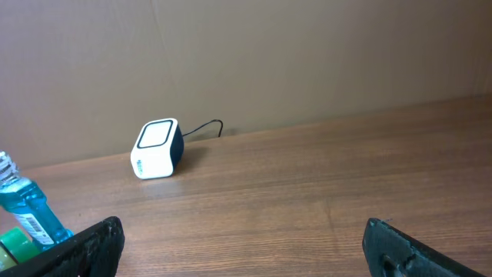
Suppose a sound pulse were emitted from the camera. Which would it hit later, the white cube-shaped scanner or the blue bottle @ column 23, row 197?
The white cube-shaped scanner.
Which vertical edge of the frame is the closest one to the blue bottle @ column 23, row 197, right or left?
Left.
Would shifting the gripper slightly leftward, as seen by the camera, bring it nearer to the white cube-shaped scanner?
Yes.
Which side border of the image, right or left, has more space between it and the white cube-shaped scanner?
Right.
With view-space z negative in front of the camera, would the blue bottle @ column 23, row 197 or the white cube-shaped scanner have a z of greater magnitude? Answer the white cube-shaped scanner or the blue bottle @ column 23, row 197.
The white cube-shaped scanner.
